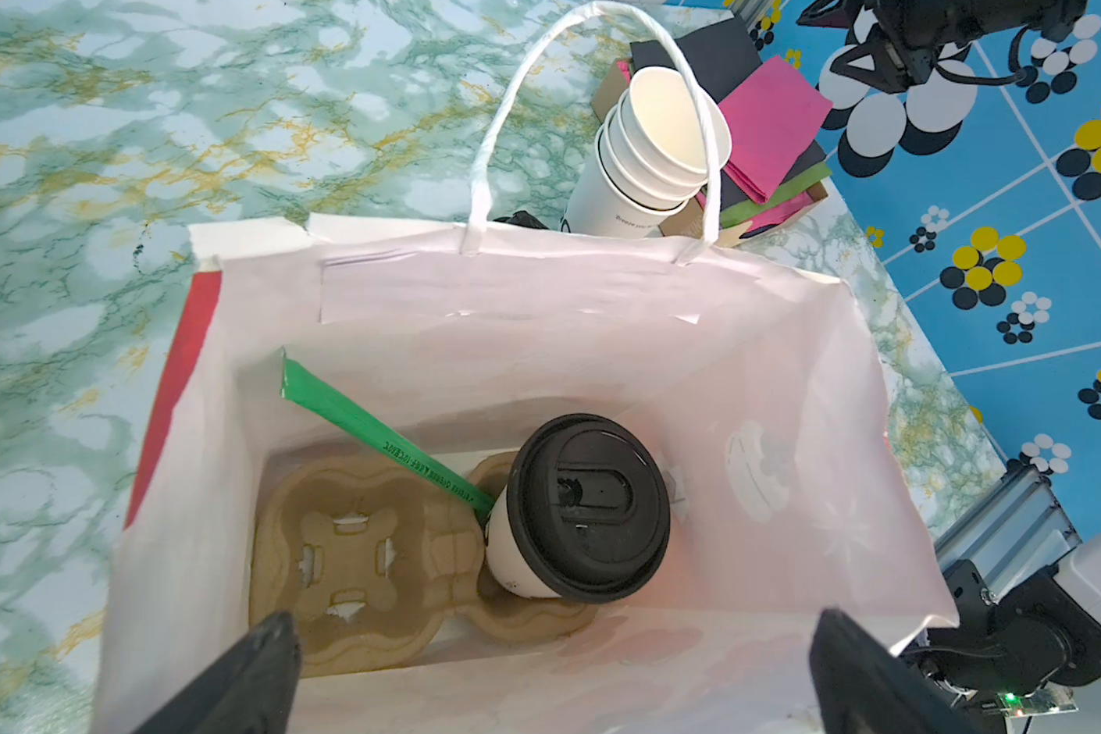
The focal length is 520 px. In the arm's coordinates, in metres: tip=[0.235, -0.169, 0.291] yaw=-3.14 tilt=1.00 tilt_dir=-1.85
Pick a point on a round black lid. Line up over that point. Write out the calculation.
Round black lid: at (585, 495)
Going straight down, the gripper lands at: (378, 632)
Error right in the image ≈ 0.076 m
Error up in the image ≈ 0.055 m
Image right, in the arm's axes = (cos(yaw), sin(yaw)) = (cos(-3.14), sin(-3.14)) = (-1.000, -0.002)
Image up, in the arm's axes = (-sin(yaw), cos(yaw)) = (0.002, -1.000)
Move = error right × image right + error up × image up = 0.076 × (-1.000, -0.002) + 0.055 × (0.002, -1.000) = (-0.076, -0.055) m
Target = tip + move = (0.235, -0.169) + (-0.076, -0.055) = (0.159, -0.224) m
Distance to move = √((-0.076)² + (-0.055)²) = 0.094 m
Lined up to begin with (within 0.02 m)? 0.094 ≥ 0.02, so no
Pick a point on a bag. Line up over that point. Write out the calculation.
Bag: at (475, 329)
Going straight down, the gripper lands at: (378, 632)
Error right in the image ≈ 0.001 m
Error up in the image ≈ 0.095 m
Image right, in the arm's axes = (cos(yaw), sin(yaw)) = (cos(-3.14), sin(-3.14)) = (-1.000, -0.002)
Image up, in the arm's axes = (-sin(yaw), cos(yaw)) = (0.002, -1.000)
Move = error right × image right + error up × image up = 0.001 × (-1.000, -0.002) + 0.095 × (0.002, -1.000) = (-0.001, -0.095) m
Target = tip + move = (0.235, -0.169) + (-0.001, -0.095) = (0.234, -0.264) m
Distance to move = √((-0.001)² + (-0.095)²) = 0.095 m
Lined up to begin with (within 0.02 m)? 0.095 ≥ 0.02, so no
